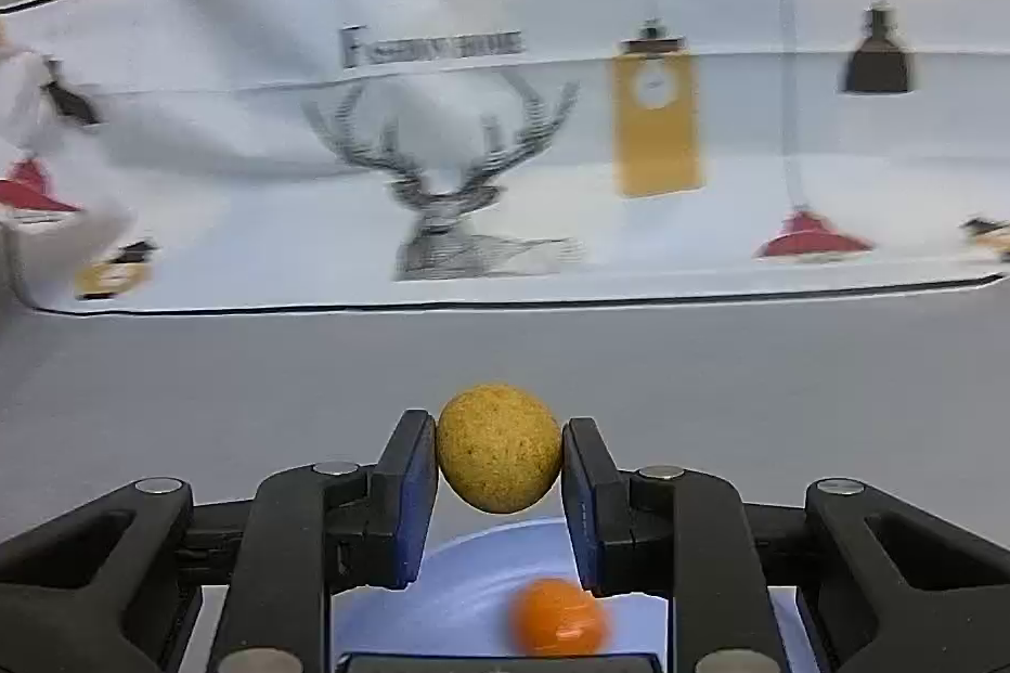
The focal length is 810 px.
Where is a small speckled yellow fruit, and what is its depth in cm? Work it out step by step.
Pixel: (499, 439)
Endpoints: (499, 384), (499, 513)
Size in the image = 513 - 384 = 129 px
Real size ≈ 2.3 cm
Distance = focal length × real size / size in the image = 810 × 2.3 / 129 = 14.4 cm
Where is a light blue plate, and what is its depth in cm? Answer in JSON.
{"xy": [468, 581], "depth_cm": 31.6}
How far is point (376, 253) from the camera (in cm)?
55.2
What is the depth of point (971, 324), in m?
0.433
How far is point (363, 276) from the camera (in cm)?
52.8
